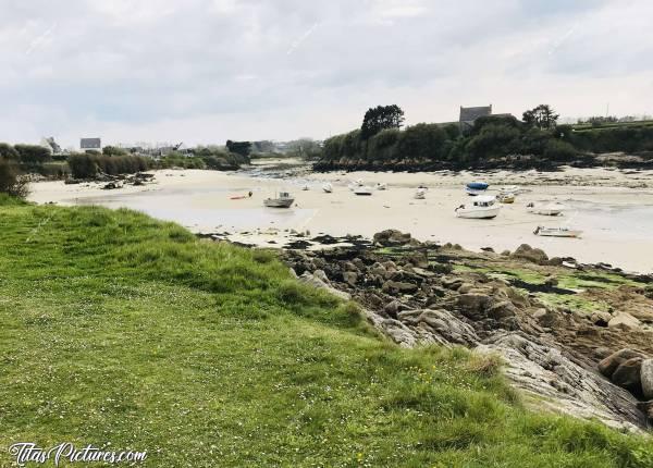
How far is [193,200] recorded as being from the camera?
57156 millimetres

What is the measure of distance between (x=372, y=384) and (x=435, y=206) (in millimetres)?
43374

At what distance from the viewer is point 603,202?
4625cm

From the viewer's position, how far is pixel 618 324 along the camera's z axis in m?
13.7

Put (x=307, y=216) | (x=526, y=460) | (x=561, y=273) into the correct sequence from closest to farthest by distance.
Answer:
(x=526, y=460) → (x=561, y=273) → (x=307, y=216)

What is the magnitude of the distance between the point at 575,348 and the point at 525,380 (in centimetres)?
511

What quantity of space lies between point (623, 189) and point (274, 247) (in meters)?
46.3

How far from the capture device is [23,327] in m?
8.45

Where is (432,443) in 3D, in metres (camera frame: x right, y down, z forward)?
(1.21, 2.39, 5.30)

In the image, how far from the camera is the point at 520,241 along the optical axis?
30.5 metres

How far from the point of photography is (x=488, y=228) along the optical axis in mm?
35594

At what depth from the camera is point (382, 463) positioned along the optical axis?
197 inches

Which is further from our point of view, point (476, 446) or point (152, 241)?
point (152, 241)

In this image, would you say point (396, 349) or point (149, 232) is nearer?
point (396, 349)

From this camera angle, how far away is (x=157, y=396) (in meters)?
6.29

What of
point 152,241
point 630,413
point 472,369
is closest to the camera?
point 472,369

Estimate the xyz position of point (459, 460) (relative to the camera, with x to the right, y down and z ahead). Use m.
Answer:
(1.41, 2.40, 4.93)

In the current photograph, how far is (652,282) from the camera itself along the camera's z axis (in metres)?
19.9

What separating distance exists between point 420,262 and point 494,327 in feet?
32.5

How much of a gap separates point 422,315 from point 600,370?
4111 millimetres

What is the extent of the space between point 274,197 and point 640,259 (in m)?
37.1

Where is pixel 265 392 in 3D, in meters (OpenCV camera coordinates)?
(-0.87, 2.23, 6.55)

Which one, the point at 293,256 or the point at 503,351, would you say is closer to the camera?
the point at 503,351
